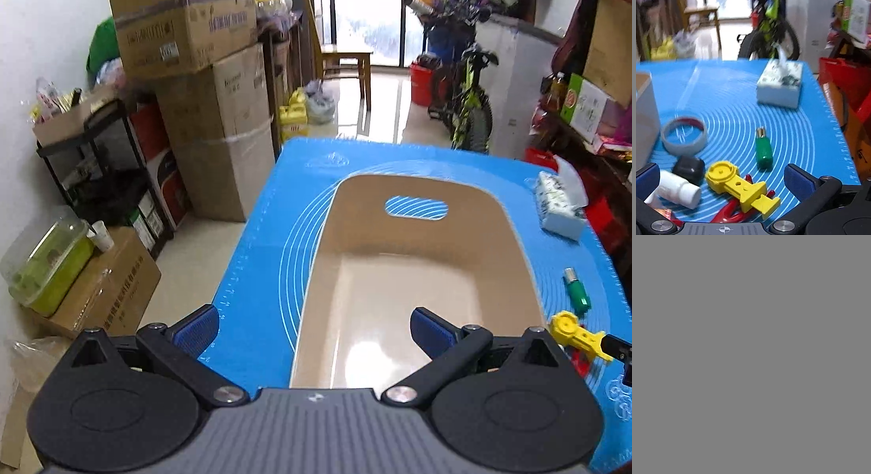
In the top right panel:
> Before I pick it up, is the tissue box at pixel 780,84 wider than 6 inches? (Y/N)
N
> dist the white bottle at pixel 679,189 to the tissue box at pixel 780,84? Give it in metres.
~0.277 metres
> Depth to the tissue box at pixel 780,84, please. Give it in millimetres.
~400 millimetres
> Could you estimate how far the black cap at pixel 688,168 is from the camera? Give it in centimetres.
~28.9 centimetres
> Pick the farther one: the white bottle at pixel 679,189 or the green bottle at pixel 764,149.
the green bottle
